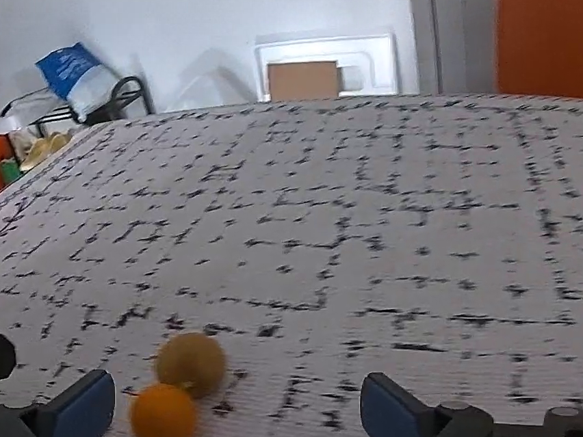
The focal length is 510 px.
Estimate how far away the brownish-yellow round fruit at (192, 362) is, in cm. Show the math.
True size: about 2.8 cm
Edge pixels: (160, 348), (224, 377)
Apparent size = sqrt((224 - 160)^2 + (377 - 348)^2) = 70 px
Distance from the camera = focal length * true size / apparent size = 510 * 2.8 / 70 = 20.4 cm
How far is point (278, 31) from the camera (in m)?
1.580
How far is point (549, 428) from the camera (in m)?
0.076
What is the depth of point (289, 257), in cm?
25.4
